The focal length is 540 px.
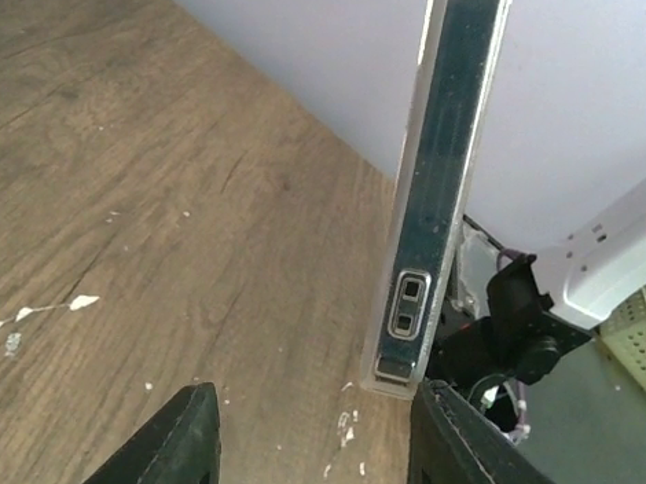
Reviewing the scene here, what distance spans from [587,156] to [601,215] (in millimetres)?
330

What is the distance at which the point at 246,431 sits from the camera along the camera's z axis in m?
0.376

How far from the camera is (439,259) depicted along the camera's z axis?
4.14 inches

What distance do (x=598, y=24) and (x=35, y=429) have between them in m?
0.676

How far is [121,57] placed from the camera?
50.9cm

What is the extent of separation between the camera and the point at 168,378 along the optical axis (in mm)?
360

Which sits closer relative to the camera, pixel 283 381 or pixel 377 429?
pixel 283 381

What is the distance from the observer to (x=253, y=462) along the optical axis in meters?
0.367

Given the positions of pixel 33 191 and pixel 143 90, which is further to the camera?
pixel 143 90

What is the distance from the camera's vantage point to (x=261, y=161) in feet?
1.841

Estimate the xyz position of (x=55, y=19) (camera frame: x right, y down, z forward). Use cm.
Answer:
(-24.7, -20.5, 47.8)

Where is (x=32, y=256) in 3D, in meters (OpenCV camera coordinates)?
(-0.188, 0.009, 0.343)

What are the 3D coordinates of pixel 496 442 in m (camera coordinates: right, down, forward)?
(0.022, 0.025, 0.070)

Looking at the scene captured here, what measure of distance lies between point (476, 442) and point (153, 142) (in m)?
0.452

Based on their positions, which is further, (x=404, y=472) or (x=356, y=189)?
(x=356, y=189)

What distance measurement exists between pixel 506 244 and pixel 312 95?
1.233 ft

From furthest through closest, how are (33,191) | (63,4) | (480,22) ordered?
1. (63,4)
2. (33,191)
3. (480,22)

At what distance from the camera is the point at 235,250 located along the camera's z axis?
466mm

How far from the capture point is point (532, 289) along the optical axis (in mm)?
466

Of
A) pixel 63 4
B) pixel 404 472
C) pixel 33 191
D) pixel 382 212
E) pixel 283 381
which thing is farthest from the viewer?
pixel 382 212

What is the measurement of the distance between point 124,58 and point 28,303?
0.285m

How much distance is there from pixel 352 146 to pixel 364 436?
1.433ft

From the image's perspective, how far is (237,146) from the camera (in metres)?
0.550
